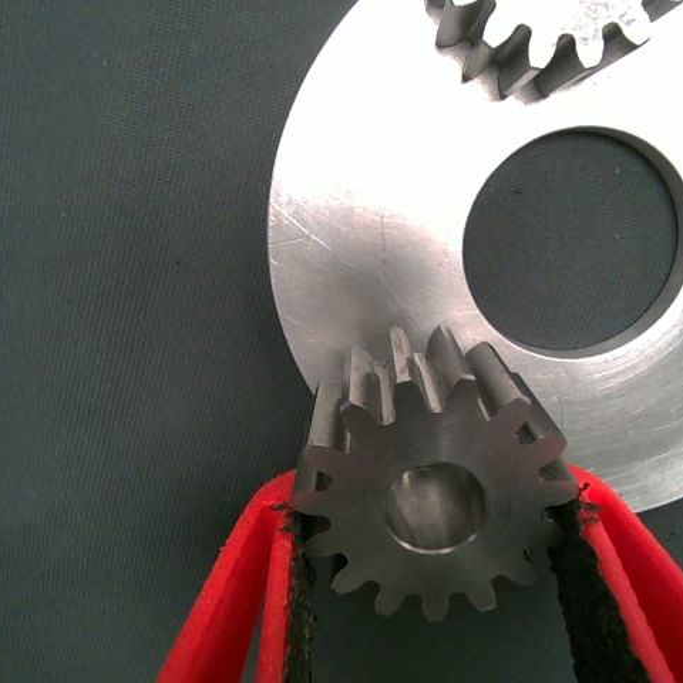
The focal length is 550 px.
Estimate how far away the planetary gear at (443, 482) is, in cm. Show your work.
Real size ≈ 3.9 cm
Opposite edges: (312, 421), (548, 532)
Size in the image = √((548 − 312)² + (532 − 421)²) = 261 px
Depth = focal length × real size ÷ size in the image = 550 × 3.9 ÷ 261 = 8.2 cm
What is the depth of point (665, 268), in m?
0.114
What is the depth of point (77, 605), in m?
0.136
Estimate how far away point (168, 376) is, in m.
0.120
